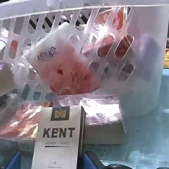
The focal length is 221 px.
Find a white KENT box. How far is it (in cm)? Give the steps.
Location: (59, 142)
Edges: (36, 137), (82, 142)
Size in the image = sqrt((82 - 36)^2 + (142 - 137)^2) = 46 px
Actual size ≈ 3.3 cm
Depth = focal length * actual size / size in the image = 221 * 3.3 / 46 = 15.9 cm
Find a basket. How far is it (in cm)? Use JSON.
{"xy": [69, 3], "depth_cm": 16.8}
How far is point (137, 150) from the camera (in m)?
0.178
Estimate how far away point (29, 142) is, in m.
0.168
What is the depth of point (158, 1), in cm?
14.1
